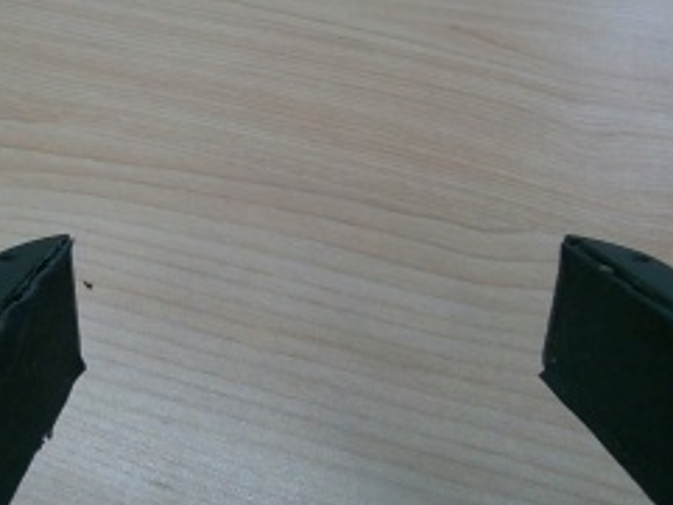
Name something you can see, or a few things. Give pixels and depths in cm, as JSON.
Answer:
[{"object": "wooden bench", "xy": [255, 76], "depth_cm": 21.1}]

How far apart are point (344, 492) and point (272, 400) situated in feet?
0.084

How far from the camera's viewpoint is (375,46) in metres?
0.224

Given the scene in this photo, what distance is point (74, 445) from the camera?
0.429 ft

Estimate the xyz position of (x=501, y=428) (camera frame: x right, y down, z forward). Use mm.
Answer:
(36, 39, 142)

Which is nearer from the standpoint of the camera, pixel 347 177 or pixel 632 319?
pixel 632 319

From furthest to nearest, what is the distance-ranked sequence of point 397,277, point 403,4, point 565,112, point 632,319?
point 403,4 > point 565,112 > point 397,277 > point 632,319

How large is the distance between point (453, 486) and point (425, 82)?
0.442ft

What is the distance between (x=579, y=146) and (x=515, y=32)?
0.061 metres

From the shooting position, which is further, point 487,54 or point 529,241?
point 487,54

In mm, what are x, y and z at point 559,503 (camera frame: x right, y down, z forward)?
(46, 52, 134)

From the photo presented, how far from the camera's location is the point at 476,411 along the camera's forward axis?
144mm

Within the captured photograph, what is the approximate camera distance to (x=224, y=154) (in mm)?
187

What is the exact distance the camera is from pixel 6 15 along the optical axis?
226mm

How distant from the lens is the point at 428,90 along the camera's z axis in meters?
0.211

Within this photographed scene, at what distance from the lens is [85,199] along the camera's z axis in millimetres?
173

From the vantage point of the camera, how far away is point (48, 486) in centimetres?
12.5

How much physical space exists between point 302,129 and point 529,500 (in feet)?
0.399
